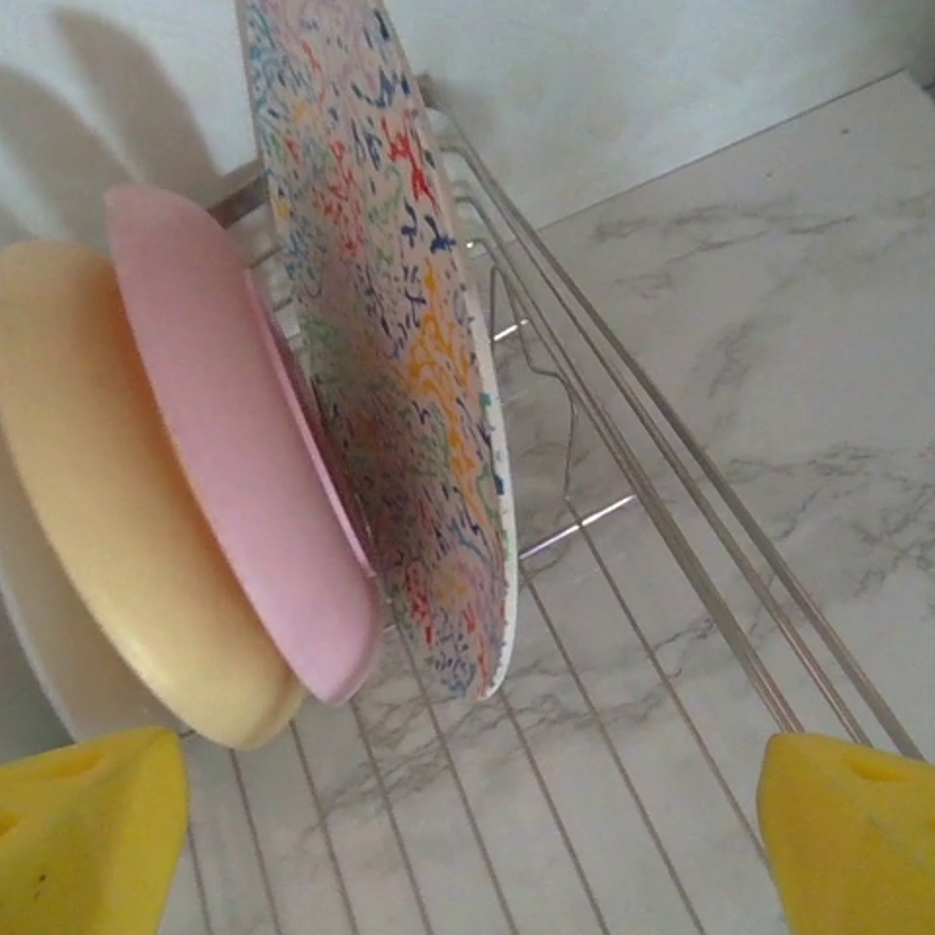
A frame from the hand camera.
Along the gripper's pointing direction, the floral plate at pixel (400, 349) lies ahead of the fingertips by 16.0 cm.
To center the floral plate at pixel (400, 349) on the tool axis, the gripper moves 2.3 cm to the left and 0.8 cm up.
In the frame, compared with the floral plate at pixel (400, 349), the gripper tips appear lower.
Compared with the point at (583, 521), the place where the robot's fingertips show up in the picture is lower.
